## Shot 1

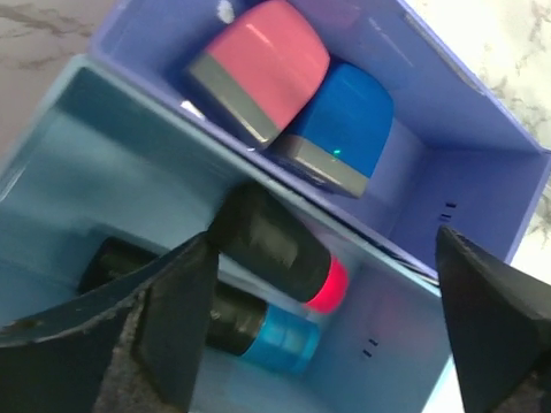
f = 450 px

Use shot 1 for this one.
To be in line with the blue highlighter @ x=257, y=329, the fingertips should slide 3.0 cm to the left.
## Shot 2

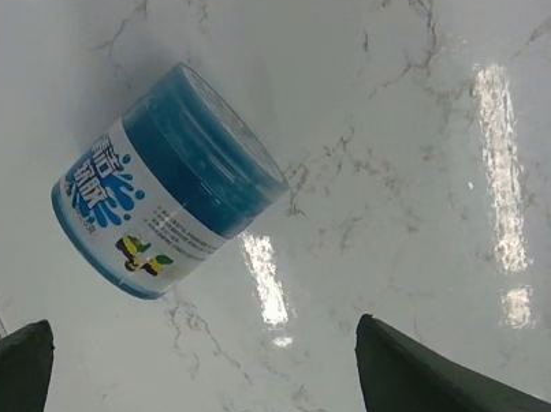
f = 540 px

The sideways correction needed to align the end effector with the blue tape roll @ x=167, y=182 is 1.2 cm to the left.
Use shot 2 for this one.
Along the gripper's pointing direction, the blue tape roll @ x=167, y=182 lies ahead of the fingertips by 5.9 cm.
